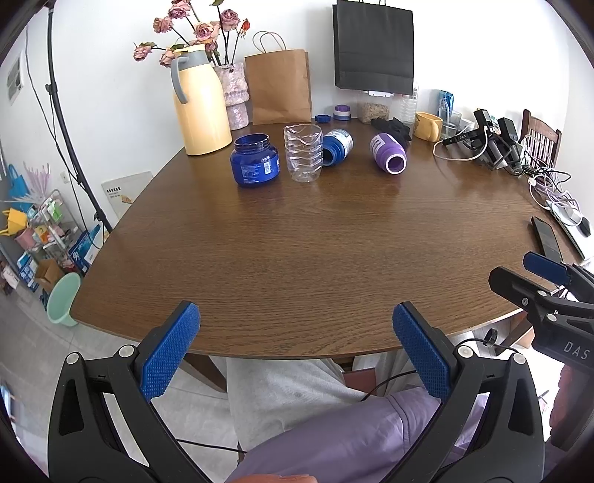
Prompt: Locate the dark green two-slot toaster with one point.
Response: This image doesn't seem to have a dark green two-slot toaster in it.

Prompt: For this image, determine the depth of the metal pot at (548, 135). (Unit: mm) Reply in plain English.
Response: There isn't a metal pot in this view.

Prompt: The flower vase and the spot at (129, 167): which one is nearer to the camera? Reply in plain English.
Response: The flower vase.

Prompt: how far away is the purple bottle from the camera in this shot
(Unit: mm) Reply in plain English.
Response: Maybe 374 millimetres.

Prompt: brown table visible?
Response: yes

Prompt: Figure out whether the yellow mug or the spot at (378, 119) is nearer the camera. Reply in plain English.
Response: The yellow mug sits closer.

